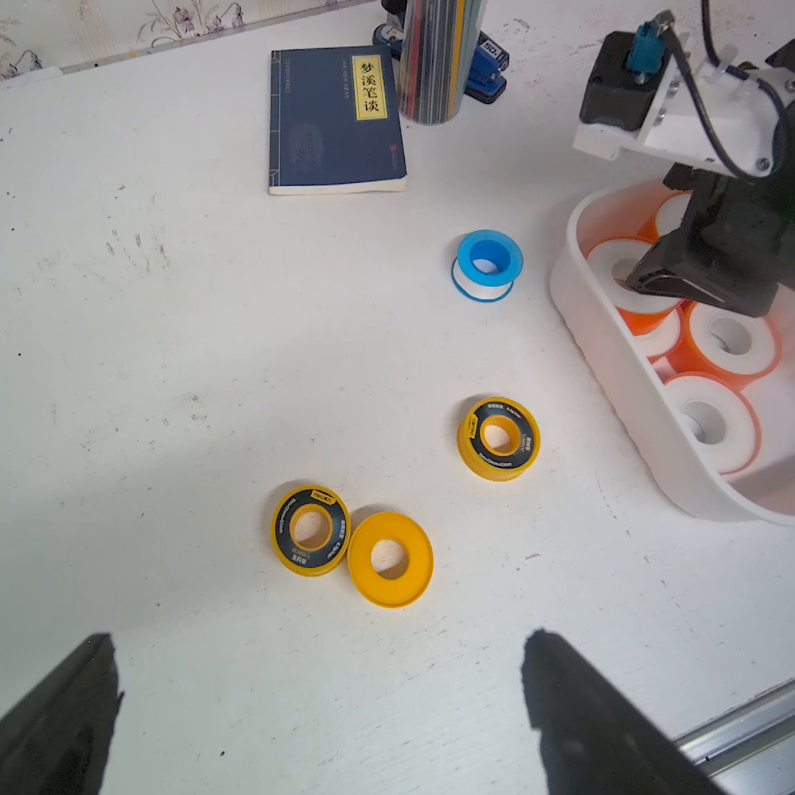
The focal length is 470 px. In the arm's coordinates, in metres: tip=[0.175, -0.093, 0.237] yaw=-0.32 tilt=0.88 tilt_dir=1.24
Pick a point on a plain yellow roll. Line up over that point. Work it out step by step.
Plain yellow roll: pixel (389, 558)
Going straight down, the gripper lands at: (331, 626)
Gap right in the picture ≈ 0.039 m
Gap up in the picture ≈ 0.040 m
Picture right, in the arm's axes = (cos(yaw), sin(yaw)) = (cos(-0.32), sin(-0.32)) = (0.949, -0.315)
Picture up, in the arm's axes = (-sin(yaw), cos(yaw)) = (0.315, 0.949)
Move = gap right × picture right + gap up × picture up = 0.039 × (0.949, -0.315) + 0.040 × (0.315, 0.949) = (0.050, 0.026) m
Goal = tip + move = (0.175, -0.093) + (0.050, 0.026) = (0.225, -0.067) m
Distance to move = √(0.050² + 0.026²) = 0.056 m
Already lined up (within 0.02 m)? 0.056 ≥ 0.02, so no
